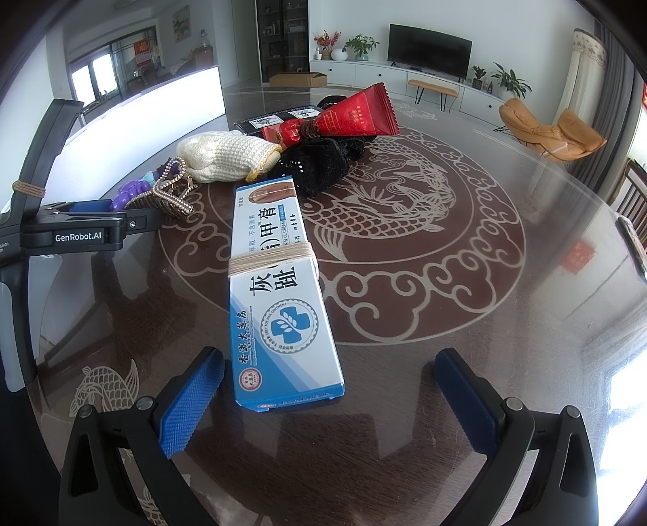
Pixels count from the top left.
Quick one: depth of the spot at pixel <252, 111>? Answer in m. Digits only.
0.360

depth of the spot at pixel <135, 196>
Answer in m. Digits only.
0.188

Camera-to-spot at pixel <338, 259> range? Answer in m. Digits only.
0.153

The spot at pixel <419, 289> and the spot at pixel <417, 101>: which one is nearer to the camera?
spot at pixel <419, 289>

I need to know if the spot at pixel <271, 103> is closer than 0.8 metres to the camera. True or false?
true

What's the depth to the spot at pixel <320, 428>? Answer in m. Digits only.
0.097

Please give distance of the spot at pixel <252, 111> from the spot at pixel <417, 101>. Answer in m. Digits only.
2.507

